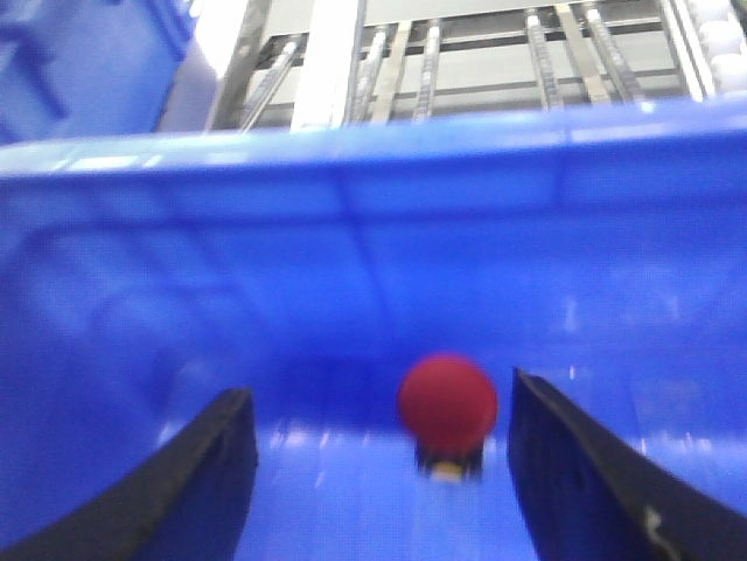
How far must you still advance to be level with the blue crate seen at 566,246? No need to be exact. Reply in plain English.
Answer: The approach-axis offset between the TCP and the blue crate seen at 566,246 is 101 mm.
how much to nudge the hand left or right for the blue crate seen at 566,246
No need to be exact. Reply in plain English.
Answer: The horizontal offset in the image from the tool tip to the blue crate seen at 566,246 is 68 mm right.
